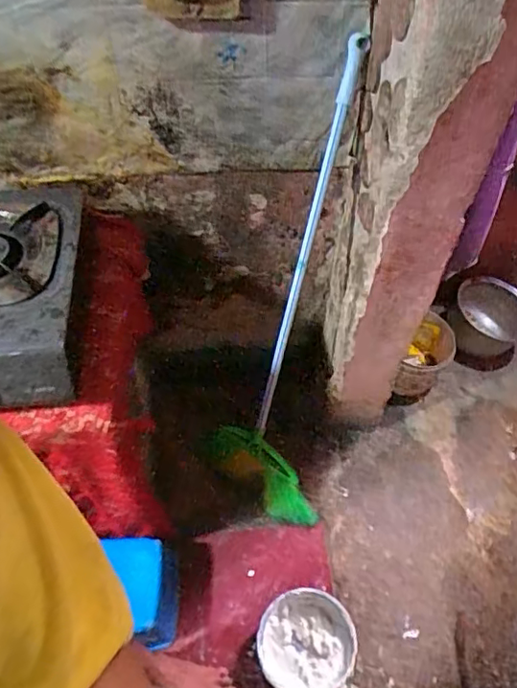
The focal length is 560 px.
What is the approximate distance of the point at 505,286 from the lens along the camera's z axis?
5.574ft

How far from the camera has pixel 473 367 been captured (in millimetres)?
1654

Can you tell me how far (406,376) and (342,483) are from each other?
36.0 cm

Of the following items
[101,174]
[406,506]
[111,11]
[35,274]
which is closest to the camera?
[111,11]

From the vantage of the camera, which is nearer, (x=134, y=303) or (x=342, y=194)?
(x=342, y=194)

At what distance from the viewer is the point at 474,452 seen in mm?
1522

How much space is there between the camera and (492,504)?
144.0 centimetres

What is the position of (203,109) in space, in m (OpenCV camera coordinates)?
(-0.094, -0.404, 0.949)

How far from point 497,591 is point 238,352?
84.6 centimetres

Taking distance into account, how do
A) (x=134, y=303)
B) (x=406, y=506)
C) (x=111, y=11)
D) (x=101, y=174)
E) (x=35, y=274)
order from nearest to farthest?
(x=111, y=11) → (x=35, y=274) → (x=101, y=174) → (x=134, y=303) → (x=406, y=506)

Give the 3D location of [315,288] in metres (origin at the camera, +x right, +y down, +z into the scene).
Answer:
(0.141, -0.137, 1.366)

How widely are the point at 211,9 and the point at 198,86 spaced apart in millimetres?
155

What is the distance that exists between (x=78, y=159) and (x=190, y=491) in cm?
81.6

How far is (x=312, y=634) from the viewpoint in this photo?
1.234 m

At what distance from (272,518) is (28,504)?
1.167m

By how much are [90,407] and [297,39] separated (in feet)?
2.101

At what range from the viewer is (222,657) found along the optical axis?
1225 mm

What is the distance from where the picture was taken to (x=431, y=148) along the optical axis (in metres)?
0.744

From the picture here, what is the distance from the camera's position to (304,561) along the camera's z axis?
133.8 centimetres

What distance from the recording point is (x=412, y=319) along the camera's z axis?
3.593 ft

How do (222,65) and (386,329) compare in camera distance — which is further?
(386,329)

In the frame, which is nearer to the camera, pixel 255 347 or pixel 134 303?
pixel 134 303

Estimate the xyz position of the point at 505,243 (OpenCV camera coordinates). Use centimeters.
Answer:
(74.0, -30.0, 161.4)
